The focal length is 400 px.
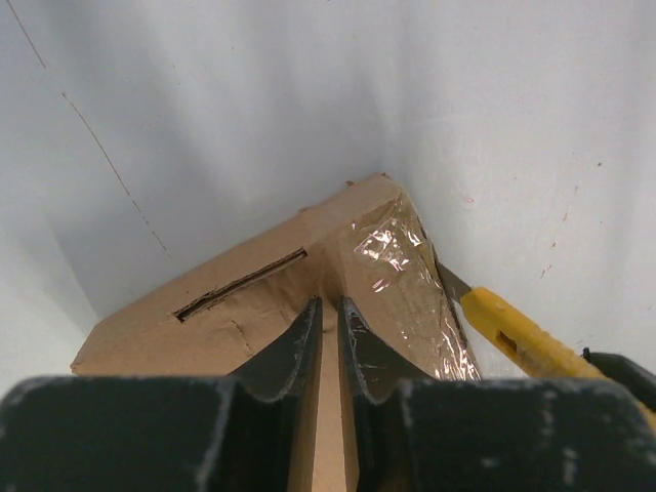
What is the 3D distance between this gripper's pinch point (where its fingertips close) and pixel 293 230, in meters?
0.03

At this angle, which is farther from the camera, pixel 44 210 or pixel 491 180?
pixel 491 180

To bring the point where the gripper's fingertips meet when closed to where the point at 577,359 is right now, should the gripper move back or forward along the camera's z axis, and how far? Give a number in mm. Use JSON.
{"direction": "back", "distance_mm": 36}

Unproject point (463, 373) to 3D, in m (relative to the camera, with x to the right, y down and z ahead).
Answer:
(0.064, 0.060, 0.194)

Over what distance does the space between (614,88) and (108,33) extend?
208 millimetres

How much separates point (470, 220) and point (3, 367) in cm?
21.2

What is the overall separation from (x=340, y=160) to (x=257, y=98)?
0.04 m

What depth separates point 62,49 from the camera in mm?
130

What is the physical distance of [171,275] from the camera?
0.17m

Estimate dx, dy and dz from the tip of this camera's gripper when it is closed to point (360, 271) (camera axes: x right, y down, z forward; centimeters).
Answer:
(1.3, -0.9, 0.4)

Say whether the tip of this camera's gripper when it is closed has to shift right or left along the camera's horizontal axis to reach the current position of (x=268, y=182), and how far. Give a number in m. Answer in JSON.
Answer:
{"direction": "left", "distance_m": 0.024}

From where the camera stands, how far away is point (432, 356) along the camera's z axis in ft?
0.58

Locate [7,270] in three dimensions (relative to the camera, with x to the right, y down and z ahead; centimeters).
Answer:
(-12.3, 0.8, 15.0)

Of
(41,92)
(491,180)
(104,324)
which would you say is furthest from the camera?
(491,180)

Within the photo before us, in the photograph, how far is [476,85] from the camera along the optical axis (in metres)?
0.17

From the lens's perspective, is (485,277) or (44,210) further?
(485,277)

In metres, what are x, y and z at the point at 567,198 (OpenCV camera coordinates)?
(0.116, -0.025, 0.196)

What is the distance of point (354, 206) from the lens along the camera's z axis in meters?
0.16

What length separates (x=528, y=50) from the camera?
0.17 meters

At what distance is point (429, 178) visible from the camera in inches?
6.92

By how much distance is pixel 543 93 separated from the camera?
173 mm

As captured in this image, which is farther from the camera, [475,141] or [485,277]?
[485,277]

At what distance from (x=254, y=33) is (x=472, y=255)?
13.6 cm

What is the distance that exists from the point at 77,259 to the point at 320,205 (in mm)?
97

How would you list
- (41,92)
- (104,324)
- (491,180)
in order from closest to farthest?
(41,92) → (104,324) → (491,180)

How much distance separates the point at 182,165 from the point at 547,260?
18.2cm

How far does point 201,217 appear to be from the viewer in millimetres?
159
